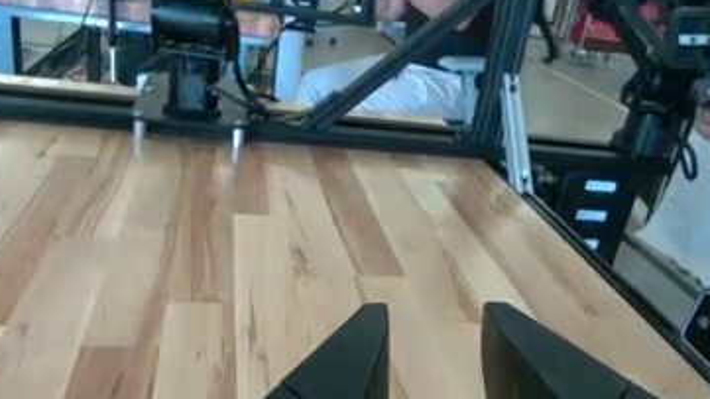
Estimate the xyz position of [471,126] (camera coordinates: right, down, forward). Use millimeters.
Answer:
(151, -94, 826)

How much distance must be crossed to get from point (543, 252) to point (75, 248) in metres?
0.397

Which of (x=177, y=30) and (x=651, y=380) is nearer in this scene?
(x=651, y=380)

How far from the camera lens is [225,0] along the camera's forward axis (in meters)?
0.692

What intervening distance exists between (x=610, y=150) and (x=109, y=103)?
665 mm

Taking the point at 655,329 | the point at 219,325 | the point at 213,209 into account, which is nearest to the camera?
the point at 219,325

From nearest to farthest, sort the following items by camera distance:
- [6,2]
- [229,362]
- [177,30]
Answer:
[229,362]
[177,30]
[6,2]

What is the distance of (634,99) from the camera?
2.897 ft

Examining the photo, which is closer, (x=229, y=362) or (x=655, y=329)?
(x=229, y=362)

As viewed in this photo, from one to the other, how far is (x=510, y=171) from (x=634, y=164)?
23.5cm

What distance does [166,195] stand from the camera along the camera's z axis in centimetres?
58.3

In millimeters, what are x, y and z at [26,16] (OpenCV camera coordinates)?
(-824, -459, 1648)

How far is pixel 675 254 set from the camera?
2881 millimetres

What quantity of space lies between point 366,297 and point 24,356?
0.222 metres

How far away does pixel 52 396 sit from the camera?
0.333 meters

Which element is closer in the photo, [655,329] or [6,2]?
[655,329]

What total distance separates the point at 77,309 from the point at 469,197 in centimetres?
41.9

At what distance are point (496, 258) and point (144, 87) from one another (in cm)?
48.2

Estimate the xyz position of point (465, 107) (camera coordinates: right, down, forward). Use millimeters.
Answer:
(152, -126, 874)

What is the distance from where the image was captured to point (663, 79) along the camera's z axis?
2.755 ft

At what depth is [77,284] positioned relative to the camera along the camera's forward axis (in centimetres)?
43.1

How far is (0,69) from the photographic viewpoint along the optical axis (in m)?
1.677

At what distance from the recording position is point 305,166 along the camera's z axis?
2.329 feet
